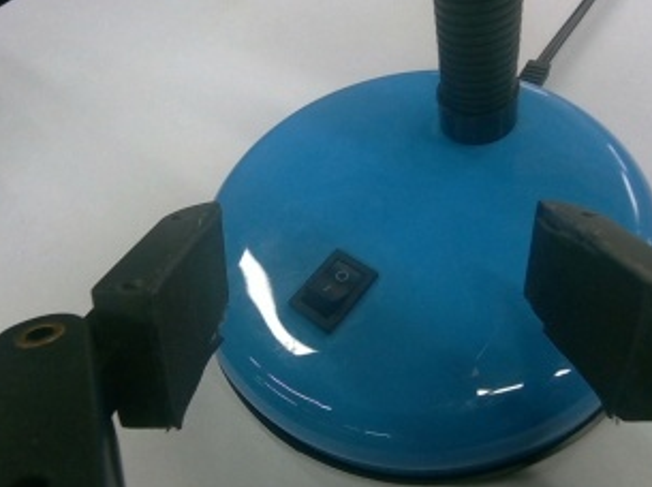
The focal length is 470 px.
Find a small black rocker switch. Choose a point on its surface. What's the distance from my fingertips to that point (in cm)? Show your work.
Where the fingertips would meet: at (380, 263), depth ≈ 11.2 cm
Small black rocker switch: at (334, 289), depth ≈ 12.6 cm
Ahead = object depth − fingertip depth = 12.6 − 11.2 = 1.4 cm
Right of the fingertips ≈ -1.1 cm
Down from the fingertips ≈ 0.8 cm
Distance = √(ahead² + right² + down²) = √(1.4² + (-1.1)² + 0.8²) = 2.0 cm
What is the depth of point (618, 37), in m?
0.195
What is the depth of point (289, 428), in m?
0.119
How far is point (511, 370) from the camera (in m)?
0.108
